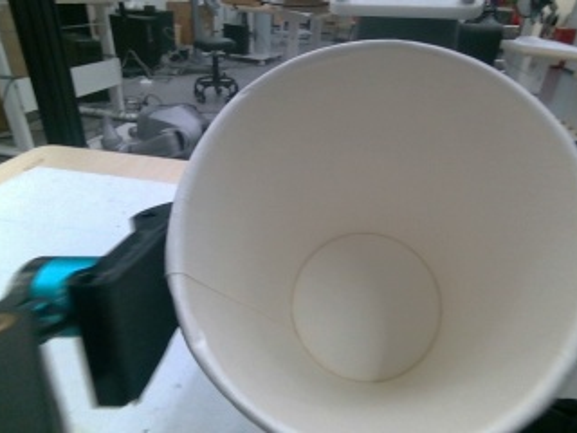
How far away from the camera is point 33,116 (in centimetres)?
203.6

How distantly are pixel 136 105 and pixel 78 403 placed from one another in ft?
9.210

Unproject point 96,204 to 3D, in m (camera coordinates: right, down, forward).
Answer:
(-0.213, -0.013, 0.453)

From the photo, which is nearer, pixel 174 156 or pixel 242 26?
pixel 174 156

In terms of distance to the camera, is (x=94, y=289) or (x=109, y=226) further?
(x=109, y=226)

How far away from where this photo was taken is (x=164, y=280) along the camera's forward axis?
81 mm

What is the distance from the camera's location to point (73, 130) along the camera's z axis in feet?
4.126

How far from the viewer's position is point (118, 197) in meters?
0.469

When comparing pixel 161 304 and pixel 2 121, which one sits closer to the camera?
pixel 161 304

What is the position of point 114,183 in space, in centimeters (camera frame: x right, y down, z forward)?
(-21.3, -4.1, 50.0)

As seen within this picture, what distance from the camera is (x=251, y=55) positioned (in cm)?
449.3

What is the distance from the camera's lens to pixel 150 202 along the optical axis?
46.3cm

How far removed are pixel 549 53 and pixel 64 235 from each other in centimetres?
285.2

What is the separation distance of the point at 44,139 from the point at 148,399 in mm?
2256

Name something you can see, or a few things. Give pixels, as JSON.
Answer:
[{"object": "cup", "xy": [370, 305]}]

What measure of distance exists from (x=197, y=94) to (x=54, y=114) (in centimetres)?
201.6

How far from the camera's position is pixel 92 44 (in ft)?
8.575

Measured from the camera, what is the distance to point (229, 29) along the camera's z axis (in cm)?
425.8
